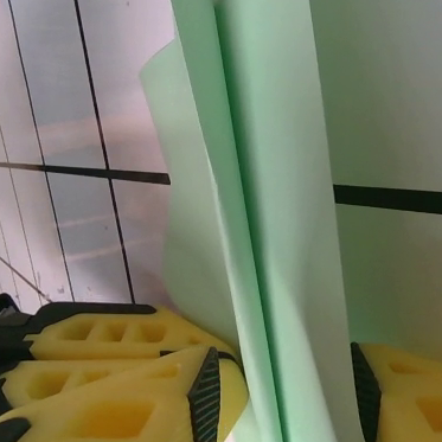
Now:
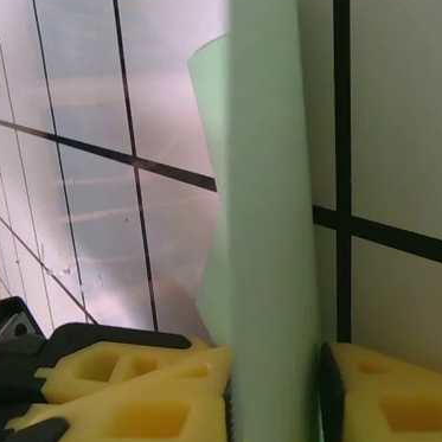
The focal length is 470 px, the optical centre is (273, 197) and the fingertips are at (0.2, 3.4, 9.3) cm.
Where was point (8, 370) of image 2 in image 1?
[1, 337]
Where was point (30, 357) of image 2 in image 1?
[19, 327]
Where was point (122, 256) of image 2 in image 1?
[102, 250]
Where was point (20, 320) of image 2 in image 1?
[9, 312]
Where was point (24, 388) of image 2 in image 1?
[15, 348]
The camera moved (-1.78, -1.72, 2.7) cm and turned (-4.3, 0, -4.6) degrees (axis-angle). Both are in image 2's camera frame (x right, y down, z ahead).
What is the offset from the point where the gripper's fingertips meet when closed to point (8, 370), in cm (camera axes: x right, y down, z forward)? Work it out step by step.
Same point in image 1: (1, 337)
Lens distortion: small
Corrected for the turn = (1, 337) rotated by (4.3, 0, 4.6) degrees = (-3, 278)
Shift in y = 278 − 370 = -92 px
Pixels from centre = 278 − 197 = 81 px
Depth = (focal length × move down − pixels from centre × move ahead) / shift = (470 × (-1.72) − 81 × 2.7) / (-92) = (-808.4 − 218.7) / (-92) = -1027.1 / (-92) = 11.2 cm
Right of the camera = (x − centre x) × depth / focal length = (8 − 273) × 11.2 / 470 = -6.3 cm
Down from the camera = (y − centre y) × depth / focal length = (370 − 197) × 11.2 / 470 = 4.1 cm
Offset = (right, down, depth) − fingertips = (-6.3, 4.1, 11.2) − (0.2, 3.4, 9.3) = (-6.5, 0.7, 1.9) cm
If I closed now, would that point be between the fingertips? no
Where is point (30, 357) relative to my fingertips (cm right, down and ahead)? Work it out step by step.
Same point in image 1: (19, 327)
Lens distortion: small
Corrected for the turn = (19, 327) rotated by (4.3, 0, 4.6) degrees = (15, 269)
Shift in y = 269 − 357 = -88 px
Pixels from centre = 269 − 197 = 72 px
Depth = (focal length × move down − pixels from centre × move ahead) / shift = (470 × (-1.72) − 72 × 2.7) / (-88) = (-808.4 − 194.4) / (-88) = -1002.8 / (-88) = 11.4 cm
Right of the camera = (x − centre x) × depth / focal length = (30 − 273) × 11.4 / 470 = -5.9 cm
Down from the camera = (y − centre y) × depth / focal length = (357 − 197) × 11.4 / 470 = 3.9 cm
Offset = (right, down, depth) − fingertips = (-5.9, 3.9, 11.4) − (0.2, 3.4, 9.3) = (-6.1, 0.5, 2.1) cm
If I closed now, would that point be between the fingertips? no
